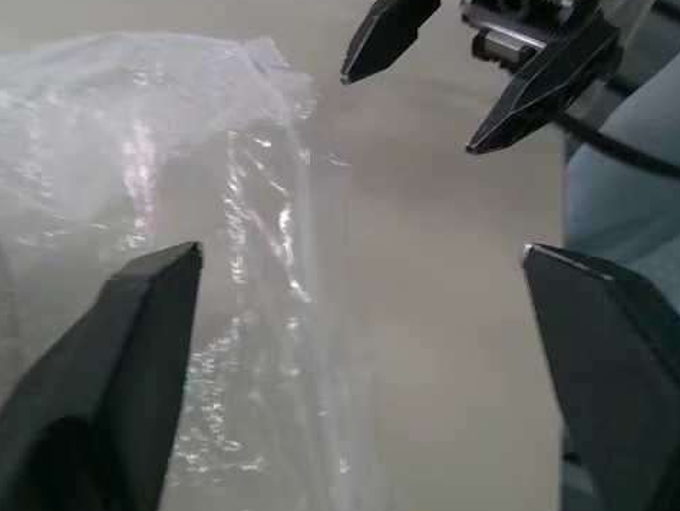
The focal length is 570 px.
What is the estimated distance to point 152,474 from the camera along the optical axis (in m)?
0.07

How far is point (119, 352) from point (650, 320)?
0.214 feet

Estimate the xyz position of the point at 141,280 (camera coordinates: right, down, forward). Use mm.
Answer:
(-28, 3, 77)

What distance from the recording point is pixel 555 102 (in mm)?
199

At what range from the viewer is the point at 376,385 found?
0.18 metres

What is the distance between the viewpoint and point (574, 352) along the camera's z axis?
86mm

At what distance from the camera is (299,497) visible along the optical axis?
15.4cm

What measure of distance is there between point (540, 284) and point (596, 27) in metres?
0.15

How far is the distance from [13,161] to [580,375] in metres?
0.19

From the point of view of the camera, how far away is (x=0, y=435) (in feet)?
0.20

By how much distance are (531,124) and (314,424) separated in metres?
0.13

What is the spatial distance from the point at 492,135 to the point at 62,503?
0.17 metres

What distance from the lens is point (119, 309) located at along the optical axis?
7.1 centimetres

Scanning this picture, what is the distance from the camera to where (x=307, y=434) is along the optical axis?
0.542ft

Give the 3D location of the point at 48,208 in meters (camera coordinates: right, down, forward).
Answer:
(-0.096, -0.015, 0.181)

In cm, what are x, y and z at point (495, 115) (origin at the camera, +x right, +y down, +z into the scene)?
(5.3, -4.8, 19.1)

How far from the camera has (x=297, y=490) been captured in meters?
0.15
